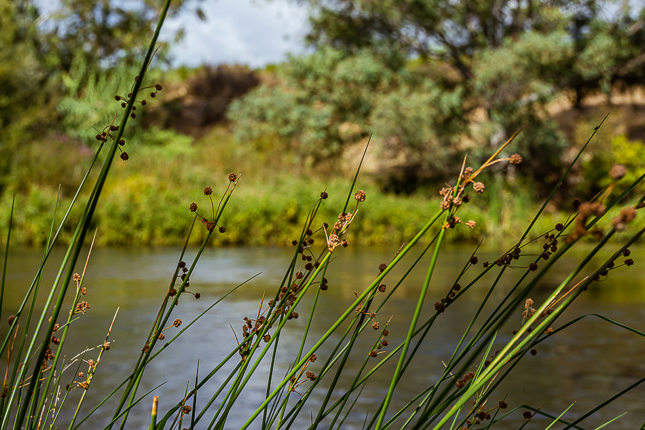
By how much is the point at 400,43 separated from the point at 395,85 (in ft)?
3.54

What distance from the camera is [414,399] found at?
4.97 feet

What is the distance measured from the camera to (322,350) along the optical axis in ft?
16.6

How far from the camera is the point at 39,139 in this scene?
64.7 ft

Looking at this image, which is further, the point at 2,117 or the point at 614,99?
the point at 614,99

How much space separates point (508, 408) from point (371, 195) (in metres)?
14.0

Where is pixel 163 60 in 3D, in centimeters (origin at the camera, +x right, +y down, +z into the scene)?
(-529, -517, 2801)

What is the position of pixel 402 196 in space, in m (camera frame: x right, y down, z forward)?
(1.73, -0.39, 18.25)

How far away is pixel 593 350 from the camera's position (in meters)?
5.29

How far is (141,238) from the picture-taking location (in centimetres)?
1452

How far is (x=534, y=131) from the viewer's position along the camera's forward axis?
1963cm

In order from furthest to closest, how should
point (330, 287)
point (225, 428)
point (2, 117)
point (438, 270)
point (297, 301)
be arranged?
point (2, 117) → point (438, 270) → point (330, 287) → point (225, 428) → point (297, 301)

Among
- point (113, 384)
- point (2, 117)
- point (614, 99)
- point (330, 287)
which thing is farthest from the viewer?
point (614, 99)

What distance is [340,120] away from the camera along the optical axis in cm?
2111

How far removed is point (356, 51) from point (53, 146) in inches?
310

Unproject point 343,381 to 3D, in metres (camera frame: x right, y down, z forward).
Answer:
(0.11, 0.86, 4.34)

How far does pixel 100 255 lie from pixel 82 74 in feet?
49.3

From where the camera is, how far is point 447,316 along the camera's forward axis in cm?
686

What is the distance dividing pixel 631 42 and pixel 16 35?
1887 cm

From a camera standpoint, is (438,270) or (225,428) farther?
(438,270)

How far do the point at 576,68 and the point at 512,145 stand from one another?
2342 mm

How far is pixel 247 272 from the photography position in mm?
9694

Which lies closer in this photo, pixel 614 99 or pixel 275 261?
pixel 275 261
